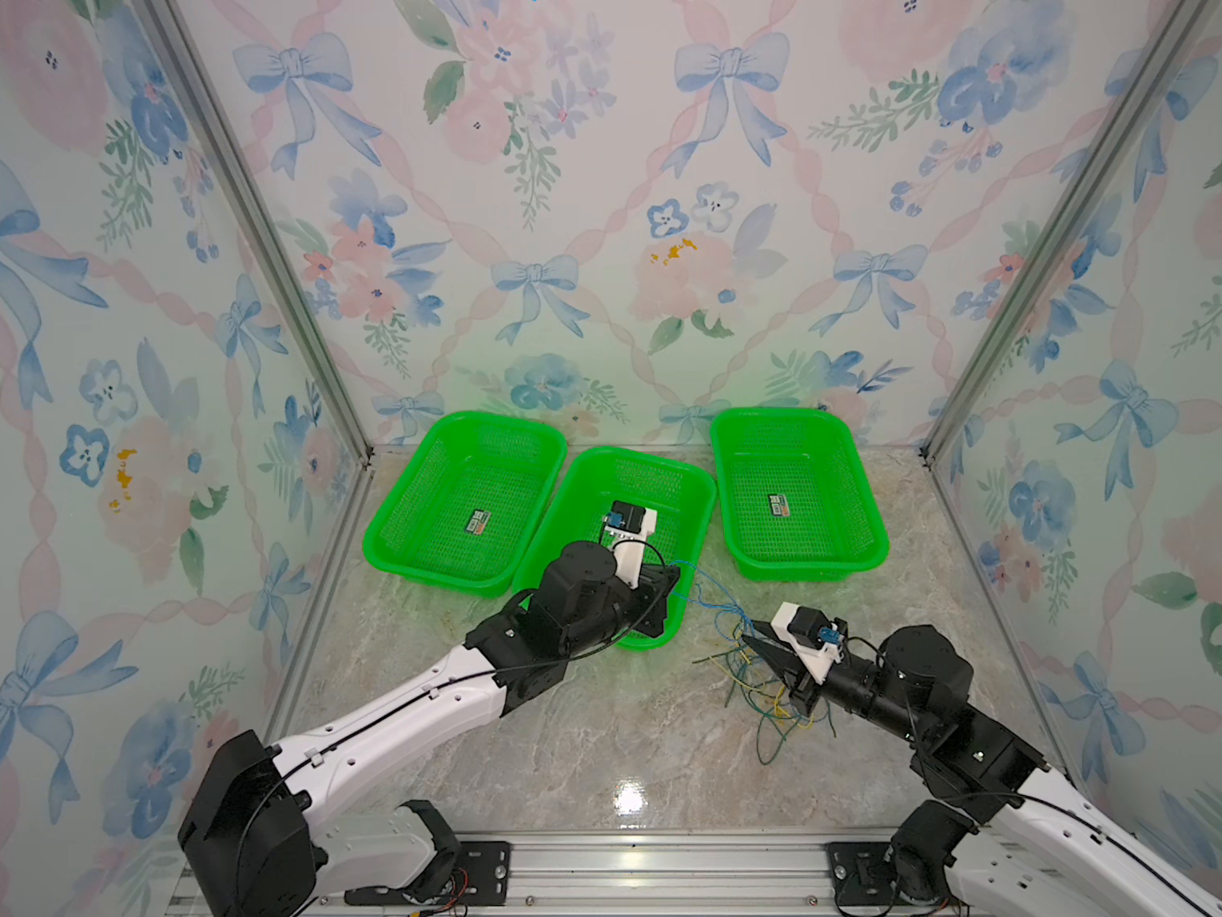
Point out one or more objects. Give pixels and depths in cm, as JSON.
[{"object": "tangled coloured cable pile", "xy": [748, 675], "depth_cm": 91.6}]
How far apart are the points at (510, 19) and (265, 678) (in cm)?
99.0
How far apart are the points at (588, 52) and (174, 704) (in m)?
0.967
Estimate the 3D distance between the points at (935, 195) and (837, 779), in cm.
85.6
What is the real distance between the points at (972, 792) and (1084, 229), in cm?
83.5
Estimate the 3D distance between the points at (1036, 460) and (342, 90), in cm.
116.5
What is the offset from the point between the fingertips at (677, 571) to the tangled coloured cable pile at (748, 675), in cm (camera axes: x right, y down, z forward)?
12.7, 17.8, 16.8
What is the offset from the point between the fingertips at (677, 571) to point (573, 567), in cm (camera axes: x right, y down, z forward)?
-11.8, -2.3, -18.6
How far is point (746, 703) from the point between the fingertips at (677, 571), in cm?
26.8
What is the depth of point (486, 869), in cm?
75.7
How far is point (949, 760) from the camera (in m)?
0.541
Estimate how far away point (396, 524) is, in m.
1.034
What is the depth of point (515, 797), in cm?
81.9
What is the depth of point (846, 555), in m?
1.062
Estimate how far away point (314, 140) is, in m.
0.822
